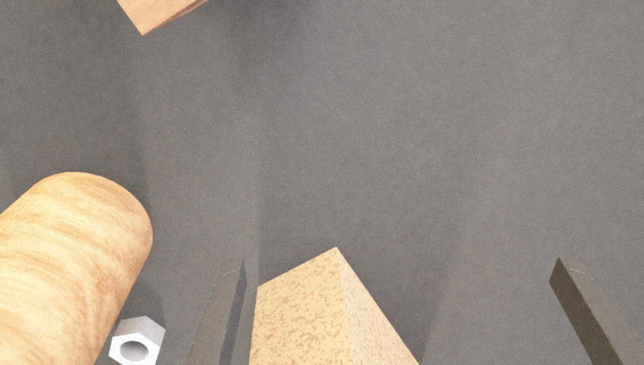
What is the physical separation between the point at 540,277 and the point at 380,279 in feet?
0.19

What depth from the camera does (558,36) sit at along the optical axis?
124mm

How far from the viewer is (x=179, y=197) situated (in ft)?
0.46

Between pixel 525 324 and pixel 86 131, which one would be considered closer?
pixel 86 131

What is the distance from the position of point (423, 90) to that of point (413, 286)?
7.2cm

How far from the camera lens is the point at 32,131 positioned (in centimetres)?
12.8

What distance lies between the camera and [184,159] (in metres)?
0.14

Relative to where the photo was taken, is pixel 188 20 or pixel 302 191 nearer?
pixel 188 20

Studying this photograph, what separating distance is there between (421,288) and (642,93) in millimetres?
93

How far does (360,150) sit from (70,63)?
85 millimetres

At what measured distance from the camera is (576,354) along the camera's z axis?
0.18 m

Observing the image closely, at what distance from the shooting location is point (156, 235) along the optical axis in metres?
0.15

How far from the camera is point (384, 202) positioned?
14.5 cm

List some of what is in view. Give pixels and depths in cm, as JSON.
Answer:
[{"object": "cylinder", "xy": [67, 268], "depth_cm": 10.3}, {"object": "nut", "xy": [134, 349], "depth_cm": 16.4}]

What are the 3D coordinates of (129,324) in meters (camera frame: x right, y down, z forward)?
(-0.069, 0.050, 0.158)

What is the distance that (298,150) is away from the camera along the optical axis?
136 mm

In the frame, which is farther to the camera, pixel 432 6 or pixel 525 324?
pixel 525 324

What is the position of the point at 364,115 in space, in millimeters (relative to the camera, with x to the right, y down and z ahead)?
(13, -20, 132)
